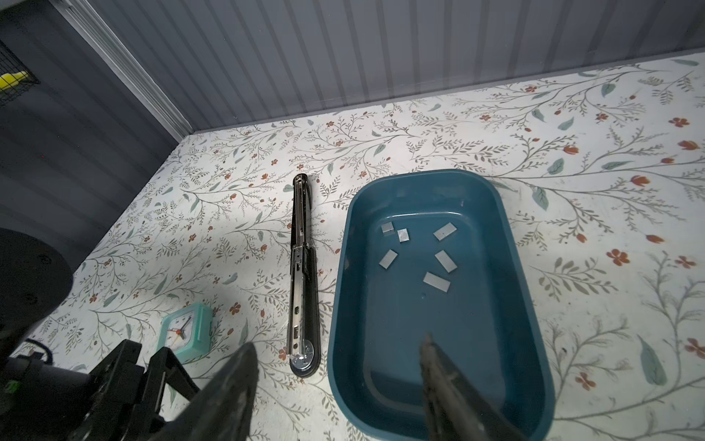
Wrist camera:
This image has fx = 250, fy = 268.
Compute the distance from the fingertips to the teal tray at column 339, row 305. [millimeters]
156 millimeters
Could you estimate how far the teal clock at column 186, row 332 is from the camera in millimeters?
328 millimeters
Which way is the teal clock at column 186, row 332 from the gripper, left or right?
left
